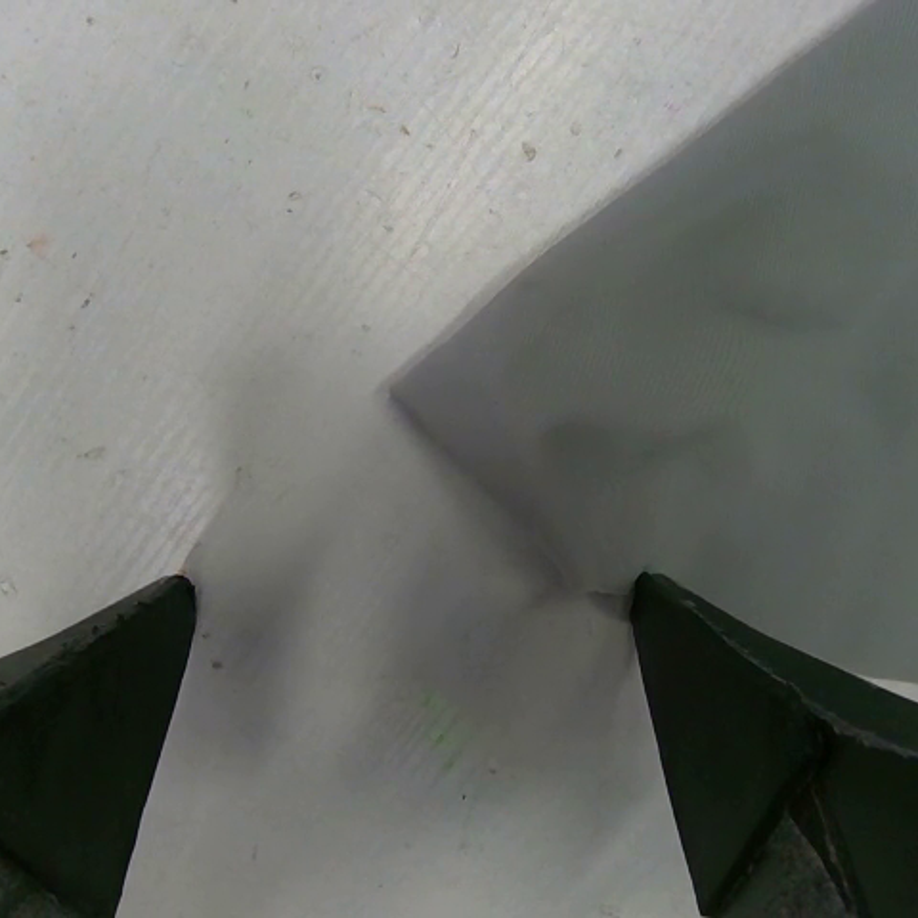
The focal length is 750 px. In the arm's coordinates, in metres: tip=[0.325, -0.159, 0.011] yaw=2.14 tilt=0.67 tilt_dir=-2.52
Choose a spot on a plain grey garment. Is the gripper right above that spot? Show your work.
Plain grey garment: at (769, 387)
Going straight down, the gripper lands at: (416, 583)
Gap right in the picture: about 0.069 m
Gap up in the picture: about 0.040 m
Picture right, in the arm's axes = (cos(yaw), sin(yaw)) = (cos(2.14), sin(2.14)) = (-0.539, 0.842)
Picture up, in the arm's axes = (-sin(yaw), cos(yaw)) = (-0.842, -0.539)
Move = gap right * picture right + gap up * picture up = 0.069 * (-0.539, 0.842) + 0.040 * (-0.842, -0.539) = (-0.071, 0.037) m
Goal = tip + move = (0.325, -0.159) + (-0.071, 0.037) = (0.254, -0.122) m
Distance to move = sqrt((-0.071)^2 + 0.037^2) = 0.080 m
Lined up (within 0.02 m)? 0.080 >= 0.02, so no
